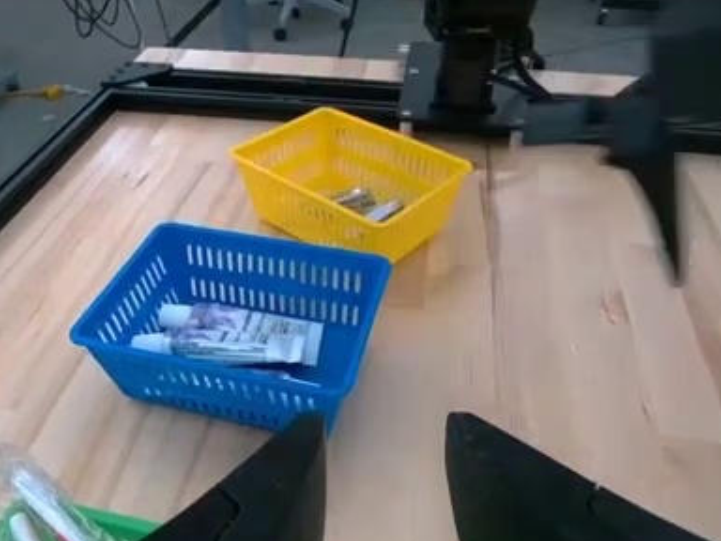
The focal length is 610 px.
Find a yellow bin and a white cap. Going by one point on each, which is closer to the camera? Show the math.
Yellow bin: pixel (325, 154), depth ~ 52.6 cm
White cap: pixel (175, 312), depth ~ 38.1 cm
Compare the depths: 38.1 < 52.6
Answer: white cap
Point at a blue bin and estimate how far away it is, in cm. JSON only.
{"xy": [192, 265], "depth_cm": 40.0}
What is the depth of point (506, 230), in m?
0.48
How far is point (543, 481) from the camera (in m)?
0.08
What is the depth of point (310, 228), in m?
0.45
